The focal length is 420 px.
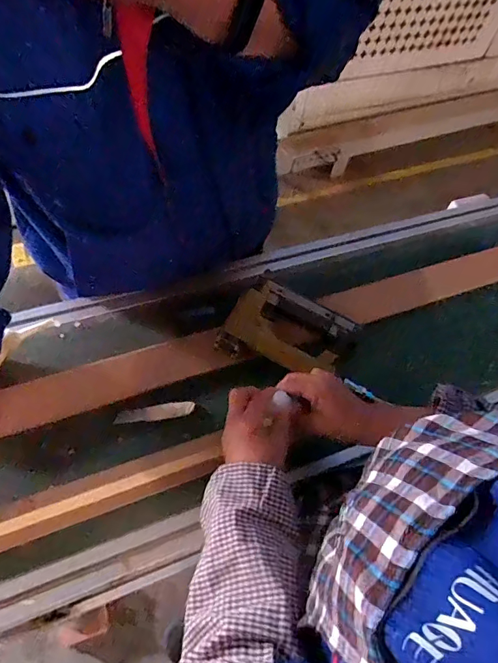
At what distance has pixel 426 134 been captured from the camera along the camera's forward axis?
6.471 ft

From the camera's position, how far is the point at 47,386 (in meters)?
0.553

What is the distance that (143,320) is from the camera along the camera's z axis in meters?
0.666

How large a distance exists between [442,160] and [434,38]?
0.555 metres

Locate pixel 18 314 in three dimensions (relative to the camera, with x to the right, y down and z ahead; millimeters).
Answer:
(-345, -25, 626)

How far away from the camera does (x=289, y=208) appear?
1.934m

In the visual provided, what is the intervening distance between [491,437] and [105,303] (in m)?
0.548

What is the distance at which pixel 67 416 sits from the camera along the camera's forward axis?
553 mm

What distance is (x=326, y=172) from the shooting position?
191.2cm

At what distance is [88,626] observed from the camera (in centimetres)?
107.7

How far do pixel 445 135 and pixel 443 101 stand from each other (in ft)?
0.483

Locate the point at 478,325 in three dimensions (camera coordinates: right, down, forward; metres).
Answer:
(0.384, -0.010, 0.702)

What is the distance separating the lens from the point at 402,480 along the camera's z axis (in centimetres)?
25.3

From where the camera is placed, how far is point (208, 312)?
68.9 cm

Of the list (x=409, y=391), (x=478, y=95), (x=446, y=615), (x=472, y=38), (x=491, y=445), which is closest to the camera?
(x=446, y=615)

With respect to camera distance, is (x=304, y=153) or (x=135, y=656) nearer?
(x=135, y=656)

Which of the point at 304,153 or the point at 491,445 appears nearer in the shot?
the point at 491,445

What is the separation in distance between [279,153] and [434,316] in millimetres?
1288

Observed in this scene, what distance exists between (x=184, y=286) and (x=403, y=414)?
1.227 ft

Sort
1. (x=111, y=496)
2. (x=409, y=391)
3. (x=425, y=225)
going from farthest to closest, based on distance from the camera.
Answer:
(x=425, y=225), (x=409, y=391), (x=111, y=496)

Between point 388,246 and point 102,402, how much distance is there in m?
0.556

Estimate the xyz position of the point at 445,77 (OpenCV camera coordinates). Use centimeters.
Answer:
(85.9, -111.3, 183.0)

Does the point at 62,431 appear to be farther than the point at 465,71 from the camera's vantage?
No
